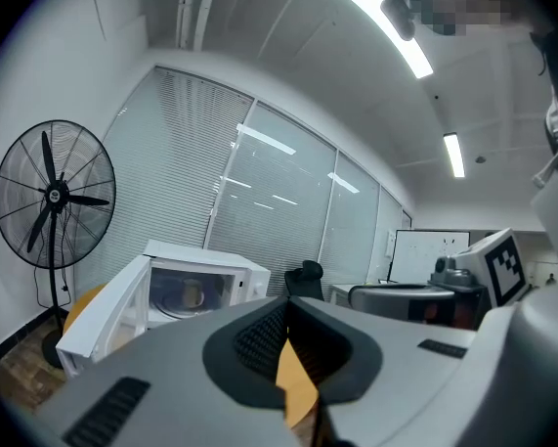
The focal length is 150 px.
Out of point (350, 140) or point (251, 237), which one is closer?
point (251, 237)

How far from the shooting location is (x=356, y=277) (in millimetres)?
1817

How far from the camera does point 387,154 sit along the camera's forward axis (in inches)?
94.67

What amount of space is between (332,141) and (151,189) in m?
1.92

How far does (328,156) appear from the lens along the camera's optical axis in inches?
63.21

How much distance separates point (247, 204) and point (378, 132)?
112.27 inches

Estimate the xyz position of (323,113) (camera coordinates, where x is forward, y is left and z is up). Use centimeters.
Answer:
(160.1, -56.4, 141.5)

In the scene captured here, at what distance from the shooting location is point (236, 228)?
112.8cm

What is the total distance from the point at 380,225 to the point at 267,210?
6.562 ft

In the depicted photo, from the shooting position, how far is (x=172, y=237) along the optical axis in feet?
3.02

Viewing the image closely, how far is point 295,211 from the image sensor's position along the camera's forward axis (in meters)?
1.38

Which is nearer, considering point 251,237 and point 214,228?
point 214,228

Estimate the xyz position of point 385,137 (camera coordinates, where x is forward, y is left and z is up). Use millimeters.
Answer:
(2278, -2080, 1720)

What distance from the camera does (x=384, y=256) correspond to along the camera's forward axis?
2.22 m

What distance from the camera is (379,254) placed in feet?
6.99

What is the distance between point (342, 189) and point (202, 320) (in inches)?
74.03

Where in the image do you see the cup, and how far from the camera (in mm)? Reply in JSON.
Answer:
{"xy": [194, 292], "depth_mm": 474}

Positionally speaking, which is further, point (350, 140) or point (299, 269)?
point (350, 140)
